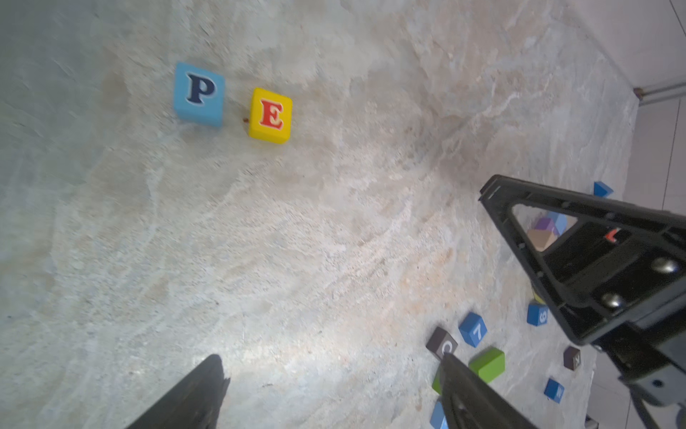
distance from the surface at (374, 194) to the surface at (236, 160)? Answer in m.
~0.131 m
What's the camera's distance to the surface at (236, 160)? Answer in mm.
~184 mm
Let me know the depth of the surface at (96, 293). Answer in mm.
~154 mm
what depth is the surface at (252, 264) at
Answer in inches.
~7.7 in
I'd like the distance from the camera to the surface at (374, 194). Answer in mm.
~242 mm
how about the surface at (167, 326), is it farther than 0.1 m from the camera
Yes
